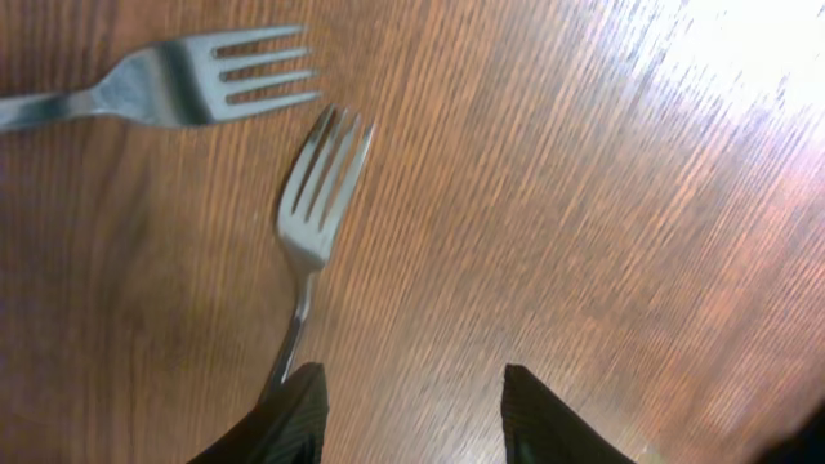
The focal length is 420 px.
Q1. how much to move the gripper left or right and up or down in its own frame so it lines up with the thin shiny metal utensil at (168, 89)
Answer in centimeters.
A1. 7.6 centimeters left, 5.7 centimeters up

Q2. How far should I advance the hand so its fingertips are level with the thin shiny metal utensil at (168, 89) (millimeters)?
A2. Approximately 64 millimeters

